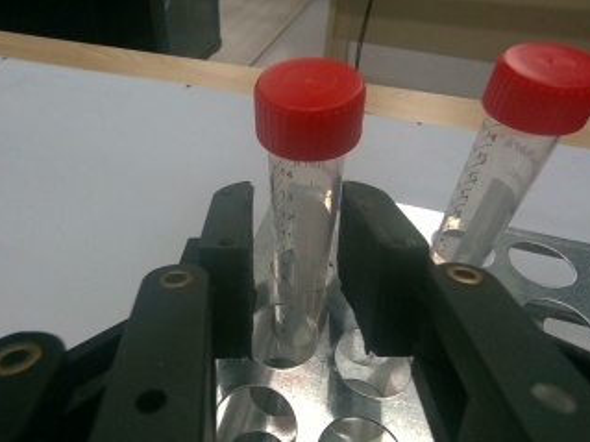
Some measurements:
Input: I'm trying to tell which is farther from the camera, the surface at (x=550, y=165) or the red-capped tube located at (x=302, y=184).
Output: The surface at (x=550, y=165).
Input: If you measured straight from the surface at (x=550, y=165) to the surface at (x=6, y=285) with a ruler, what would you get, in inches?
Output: 13.7 inches.
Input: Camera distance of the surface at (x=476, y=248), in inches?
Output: 4.6 inches.
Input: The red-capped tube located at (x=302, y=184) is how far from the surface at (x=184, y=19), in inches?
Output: 68.8 inches.
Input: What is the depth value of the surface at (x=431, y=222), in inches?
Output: 7.7 inches.
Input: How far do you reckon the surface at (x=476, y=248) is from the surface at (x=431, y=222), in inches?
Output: 3.1 inches.
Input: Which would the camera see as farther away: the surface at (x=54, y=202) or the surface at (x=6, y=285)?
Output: The surface at (x=54, y=202).
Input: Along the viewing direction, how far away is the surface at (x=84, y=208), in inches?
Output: 9.2 inches.
